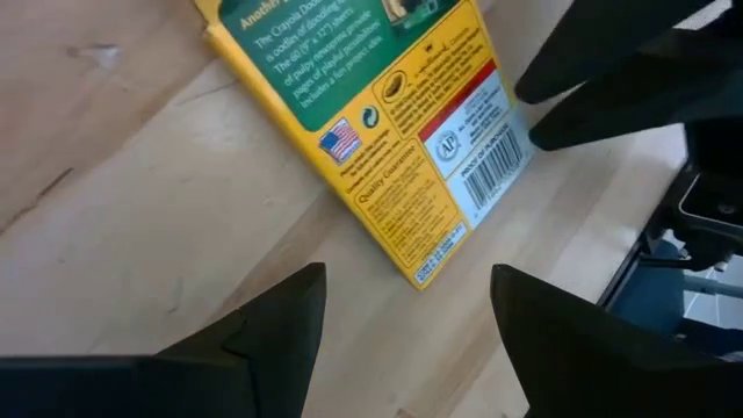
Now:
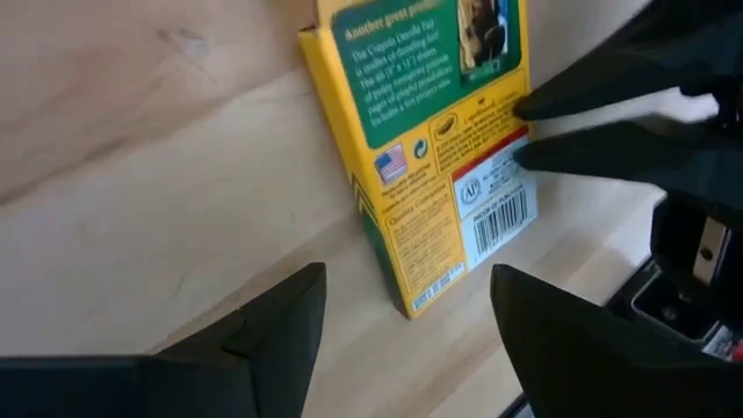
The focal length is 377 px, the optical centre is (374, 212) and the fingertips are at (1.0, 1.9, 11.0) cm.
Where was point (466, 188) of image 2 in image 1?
[441, 145]
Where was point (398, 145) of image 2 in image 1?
[342, 120]
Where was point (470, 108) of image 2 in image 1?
[418, 60]
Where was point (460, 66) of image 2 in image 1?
[389, 18]
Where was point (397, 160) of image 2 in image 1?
[346, 136]
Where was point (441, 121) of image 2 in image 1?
[386, 82]
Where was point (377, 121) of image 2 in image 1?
[308, 101]
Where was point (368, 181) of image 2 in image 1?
[320, 165]
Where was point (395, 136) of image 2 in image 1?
[334, 112]
